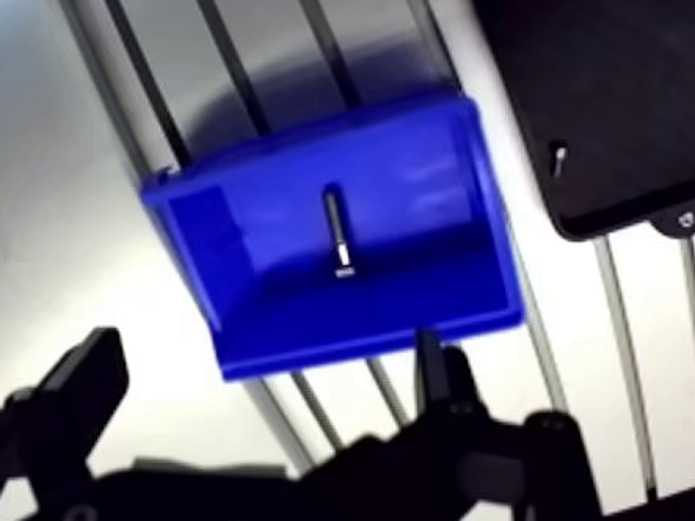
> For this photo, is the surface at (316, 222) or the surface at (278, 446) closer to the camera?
The surface at (316, 222)
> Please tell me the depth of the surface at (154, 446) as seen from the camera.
~41 cm
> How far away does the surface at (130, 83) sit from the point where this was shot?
~31 cm
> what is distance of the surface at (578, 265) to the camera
~32 cm
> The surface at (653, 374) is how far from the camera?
~34 cm
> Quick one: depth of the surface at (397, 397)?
~38 cm
